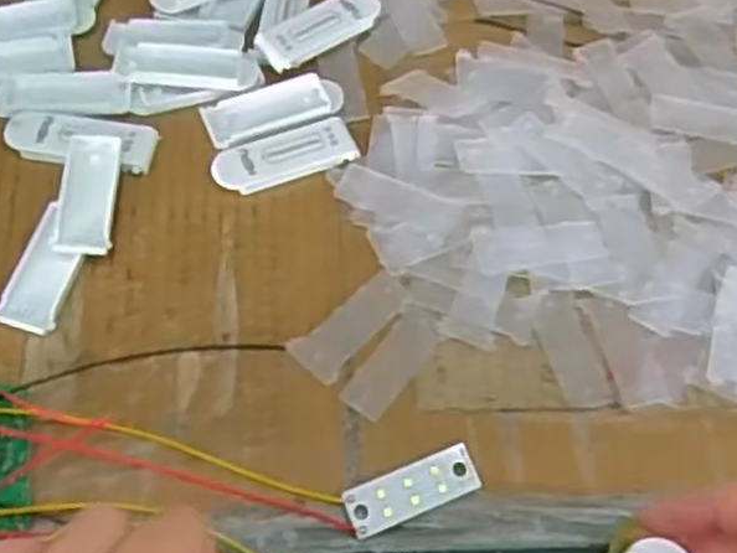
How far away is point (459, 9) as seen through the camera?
1.453ft

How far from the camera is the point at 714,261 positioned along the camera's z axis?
14.45 inches

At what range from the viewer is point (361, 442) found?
331 mm

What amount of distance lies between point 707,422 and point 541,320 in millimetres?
69

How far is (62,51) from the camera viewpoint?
0.404 meters

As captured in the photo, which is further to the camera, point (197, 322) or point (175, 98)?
point (175, 98)

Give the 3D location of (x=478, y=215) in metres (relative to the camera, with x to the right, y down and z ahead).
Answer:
(0.042, -0.023, 0.367)

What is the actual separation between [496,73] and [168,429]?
0.645ft

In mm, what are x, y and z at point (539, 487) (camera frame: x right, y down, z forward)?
(58, 72, 329)

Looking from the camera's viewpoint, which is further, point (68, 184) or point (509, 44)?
point (509, 44)

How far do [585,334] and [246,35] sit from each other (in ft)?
0.621

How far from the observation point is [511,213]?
1.202 feet

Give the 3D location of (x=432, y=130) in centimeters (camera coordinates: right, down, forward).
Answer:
(2.5, -5.8, 38.0)

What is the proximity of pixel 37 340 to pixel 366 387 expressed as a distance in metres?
0.118

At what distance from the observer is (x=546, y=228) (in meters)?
0.364

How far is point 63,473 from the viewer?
12.34 inches

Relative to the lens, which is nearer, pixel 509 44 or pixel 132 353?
pixel 132 353

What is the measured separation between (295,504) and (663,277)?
159mm

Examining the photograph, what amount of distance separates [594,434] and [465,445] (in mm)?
47

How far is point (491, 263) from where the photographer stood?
1.174 feet

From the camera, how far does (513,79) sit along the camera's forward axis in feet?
1.309
